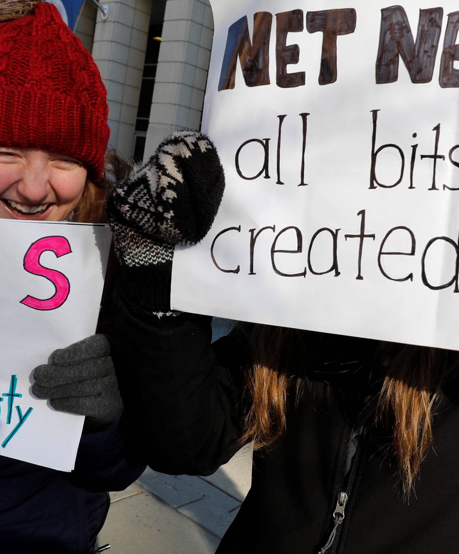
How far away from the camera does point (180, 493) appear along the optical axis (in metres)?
3.25

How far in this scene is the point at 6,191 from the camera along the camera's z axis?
136 centimetres

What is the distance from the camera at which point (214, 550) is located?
9.39 ft

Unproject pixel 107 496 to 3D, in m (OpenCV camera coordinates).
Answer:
(-0.33, 0.59, 1.61)

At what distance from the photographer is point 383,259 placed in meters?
1.05

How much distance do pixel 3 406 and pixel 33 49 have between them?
802 mm

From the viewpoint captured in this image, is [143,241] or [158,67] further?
[158,67]

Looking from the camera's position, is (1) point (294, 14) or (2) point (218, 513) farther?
(2) point (218, 513)

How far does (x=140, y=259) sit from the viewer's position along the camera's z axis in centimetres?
108

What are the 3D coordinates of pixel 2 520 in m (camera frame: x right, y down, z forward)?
(-0.51, 0.54, 1.34)

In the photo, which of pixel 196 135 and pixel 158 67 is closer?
pixel 196 135

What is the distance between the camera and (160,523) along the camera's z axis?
9.82 feet

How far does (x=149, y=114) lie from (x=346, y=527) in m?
17.2

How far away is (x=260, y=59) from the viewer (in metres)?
1.12

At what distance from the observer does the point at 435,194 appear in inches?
40.1

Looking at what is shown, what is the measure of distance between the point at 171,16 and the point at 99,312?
1423cm

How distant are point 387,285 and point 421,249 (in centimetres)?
8

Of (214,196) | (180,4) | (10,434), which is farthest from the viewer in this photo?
(180,4)

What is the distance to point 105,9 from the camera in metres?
15.4

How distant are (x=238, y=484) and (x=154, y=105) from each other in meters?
12.4

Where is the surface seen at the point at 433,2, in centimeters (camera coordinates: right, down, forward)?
(35, -47, 101)

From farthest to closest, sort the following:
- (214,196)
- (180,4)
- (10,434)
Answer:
(180,4) > (10,434) > (214,196)

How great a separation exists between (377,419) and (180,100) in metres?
13.7
